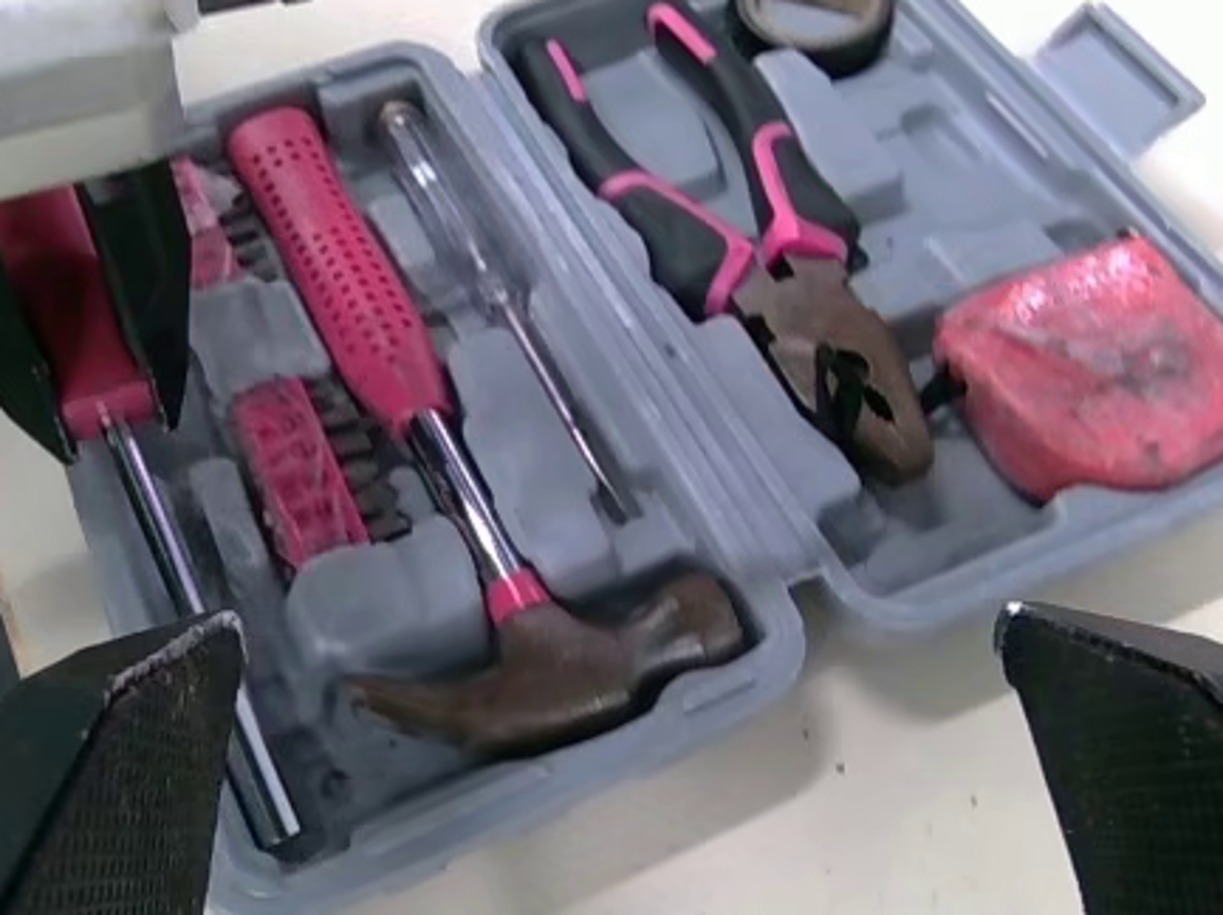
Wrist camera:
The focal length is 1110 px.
Question: To slide the pink perforated handle toward the centre of the photo, which side of it should you push on, right or left?
Answer: left

Question: Imagine wiping the image blank with a sideways stroke beginning at the left border. Does the pink perforated handle vanish ahead of the centre point?
Answer: yes

